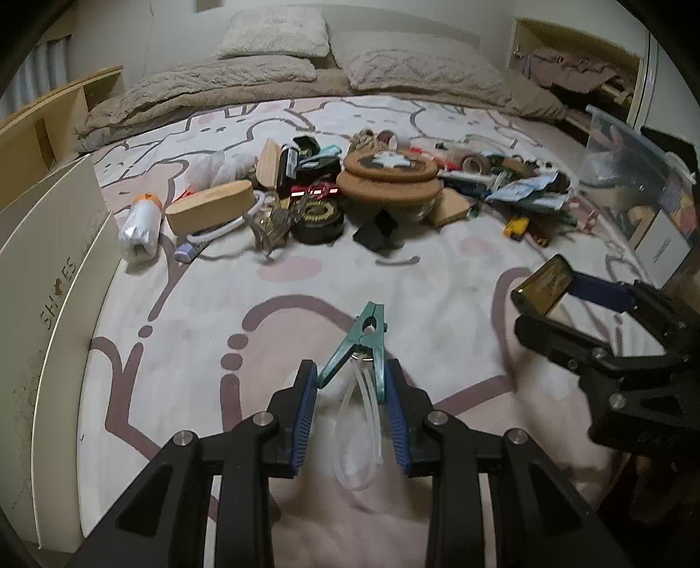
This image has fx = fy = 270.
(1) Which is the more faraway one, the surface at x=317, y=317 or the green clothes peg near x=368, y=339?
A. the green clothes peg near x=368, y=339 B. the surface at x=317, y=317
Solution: B.
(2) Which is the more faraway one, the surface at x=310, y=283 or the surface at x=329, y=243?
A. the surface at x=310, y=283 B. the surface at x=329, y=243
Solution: B.
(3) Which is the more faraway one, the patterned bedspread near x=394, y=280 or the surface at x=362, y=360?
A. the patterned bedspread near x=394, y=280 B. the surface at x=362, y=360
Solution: A.
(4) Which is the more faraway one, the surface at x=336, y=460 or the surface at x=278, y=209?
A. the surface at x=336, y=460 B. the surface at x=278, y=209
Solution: B.
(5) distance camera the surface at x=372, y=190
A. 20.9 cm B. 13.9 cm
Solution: A.
